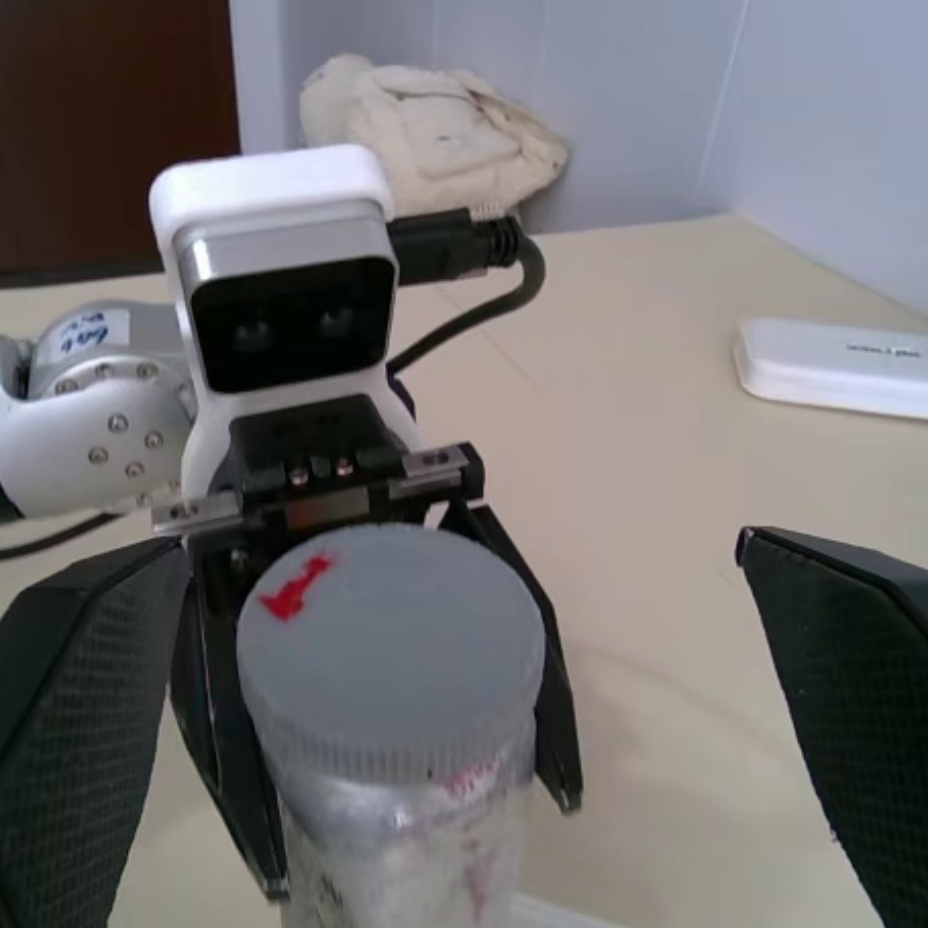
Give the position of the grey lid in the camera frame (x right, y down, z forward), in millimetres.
(-2, 24, 124)
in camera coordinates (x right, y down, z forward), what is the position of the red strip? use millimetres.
(-18, 20, 128)
